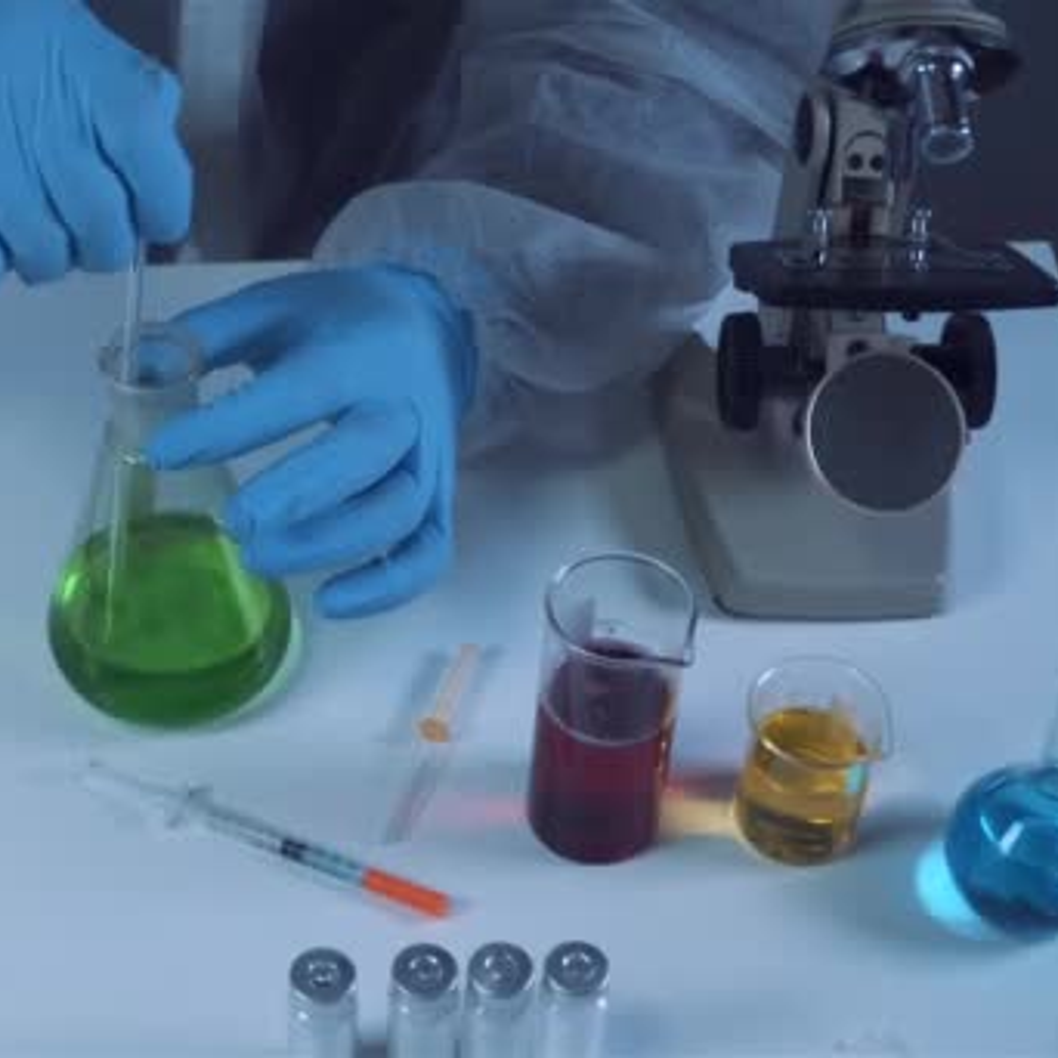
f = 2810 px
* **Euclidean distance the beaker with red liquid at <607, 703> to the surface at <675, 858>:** 5.7 centimetres.
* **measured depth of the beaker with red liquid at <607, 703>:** 91.0 centimetres.
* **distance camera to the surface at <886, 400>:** 98.6 centimetres.
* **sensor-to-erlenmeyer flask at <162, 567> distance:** 96.7 centimetres.
